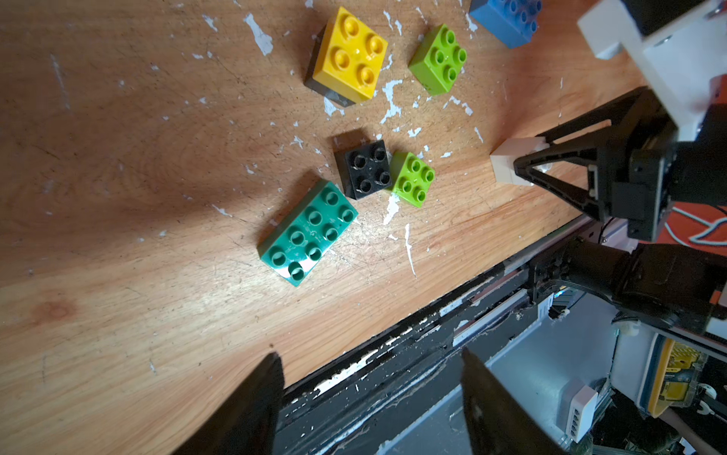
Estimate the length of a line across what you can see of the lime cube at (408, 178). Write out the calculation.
Actual span ~ 3.1 cm
Edge pixels: (400, 197), (418, 158)
Span in the image = sqrt((418 - 400)**2 + (197 - 158)**2) = 43 px
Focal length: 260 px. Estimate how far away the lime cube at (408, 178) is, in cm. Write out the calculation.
Depth = focal length * actual span / span in the image = 260 * 3.1 / 43 = 18.7 cm
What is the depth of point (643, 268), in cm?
30.7
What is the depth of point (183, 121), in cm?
13.9
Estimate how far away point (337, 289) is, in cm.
20.9
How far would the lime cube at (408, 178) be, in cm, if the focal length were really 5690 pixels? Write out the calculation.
Depth = focal length * actual span / span in the image = 5690 * 3.1 / 43 = 410.2 cm
